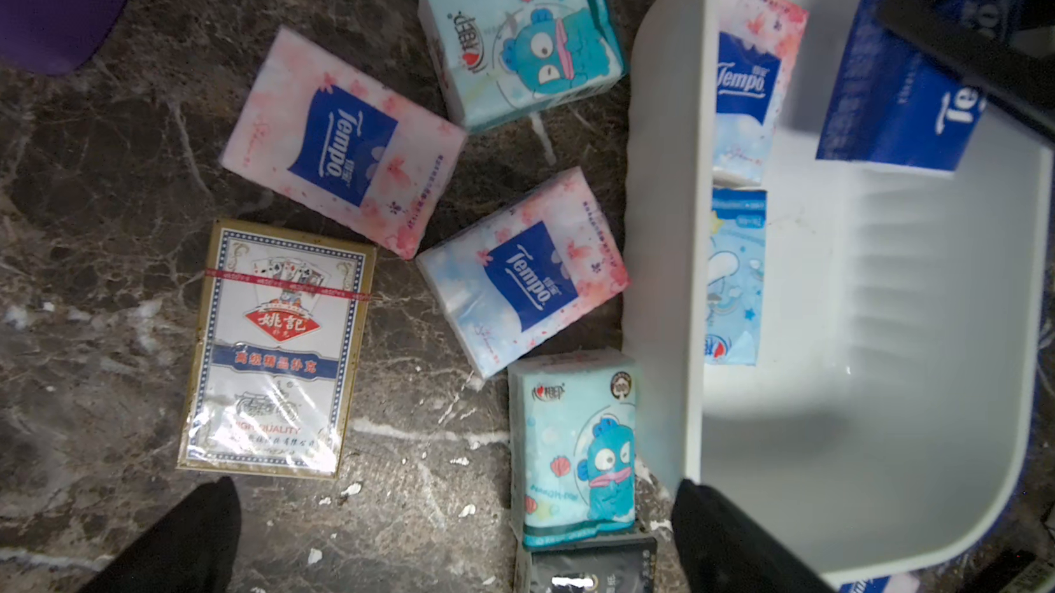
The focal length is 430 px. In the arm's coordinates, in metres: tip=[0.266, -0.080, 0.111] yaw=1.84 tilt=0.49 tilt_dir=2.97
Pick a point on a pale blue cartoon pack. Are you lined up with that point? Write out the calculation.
Pale blue cartoon pack: pixel (735, 274)
Going straight down, the gripper lands at: (416, 377)
Gap right in the picture ≈ 0.131 m
Gap up in the picture ≈ 0.043 m
Picture right, in the arm's axes = (cos(yaw), sin(yaw)) = (cos(1.84), sin(1.84)) = (-0.266, 0.964)
Picture up, in the arm's axes = (-sin(yaw), cos(yaw)) = (-0.964, -0.266)
Move = gap right × picture right + gap up × picture up = 0.131 × (-0.266, 0.964) + 0.043 × (-0.964, -0.266) = (-0.076, 0.115) m
Target = tip + move = (0.266, -0.080) + (-0.076, 0.115) = (0.190, 0.035) m
Length of the move = √((-0.076)² + 0.115²) = 0.138 m
Lined up (within 0.02 m)? 0.138 ≥ 0.02, so no
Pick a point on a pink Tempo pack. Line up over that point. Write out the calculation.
Pink Tempo pack: pixel (344, 140)
Going straight down, the gripper lands at: (416, 377)
Gap right in the picture ≈ -0.028 m
Gap up in the picture ≈ 0.090 m
Picture right, in the arm's axes = (cos(yaw), sin(yaw)) = (cos(1.84), sin(1.84)) = (-0.266, 0.964)
Picture up, in the arm's axes = (-sin(yaw), cos(yaw)) = (-0.964, -0.266)
Move = gap right × picture right + gap up × picture up = -0.028 × (-0.266, 0.964) + 0.090 × (-0.964, -0.266) = (-0.079, -0.051) m
Target = tip + move = (0.266, -0.080) + (-0.079, -0.051) = (0.187, -0.131) m
Length of the move = √((-0.079)² + (-0.051)²) = 0.094 m
Lined up before the move (within 0.02 m)? 0.094 ≥ 0.02, so no
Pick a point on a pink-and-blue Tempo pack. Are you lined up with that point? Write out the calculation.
Pink-and-blue Tempo pack: pixel (524, 279)
Going straight down, the gripper lands at: (416, 377)
Gap right in the picture ≈ 0.039 m
Gap up in the picture ≈ 0.043 m
Picture right, in the arm's axes = (cos(yaw), sin(yaw)) = (cos(1.84), sin(1.84)) = (-0.266, 0.964)
Picture up, in the arm's axes = (-sin(yaw), cos(yaw)) = (-0.964, -0.266)
Move = gap right × picture right + gap up × picture up = 0.039 × (-0.266, 0.964) + 0.043 × (-0.964, -0.266) = (-0.052, 0.026) m
Target = tip + move = (0.266, -0.080) + (-0.052, 0.026) = (0.214, -0.054) m
Length of the move = √((-0.052)² + 0.026²) = 0.058 m
Lined up (within 0.02 m)? 0.058 ≥ 0.02, so no
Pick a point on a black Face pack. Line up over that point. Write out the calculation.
Black Face pack: pixel (590, 592)
Going straight down, the gripper lands at: (416, 377)
Gap right in the picture ≈ 0.074 m
Gap up in the picture ≈ -0.089 m
Picture right, in the arm's axes = (cos(yaw), sin(yaw)) = (cos(1.84), sin(1.84)) = (-0.266, 0.964)
Picture up, in the arm's axes = (-sin(yaw), cos(yaw)) = (-0.964, -0.266)
Move = gap right × picture right + gap up × picture up = 0.074 × (-0.266, 0.964) + (-0.089) × (-0.964, -0.266) = (0.066, 0.095) m
Target = tip + move = (0.266, -0.080) + (0.066, 0.095) = (0.332, 0.015) m
Length of the move = √(0.066² + 0.095²) = 0.116 m
Lined up before the move (within 0.02 m)? 0.116 ≥ 0.02, so no
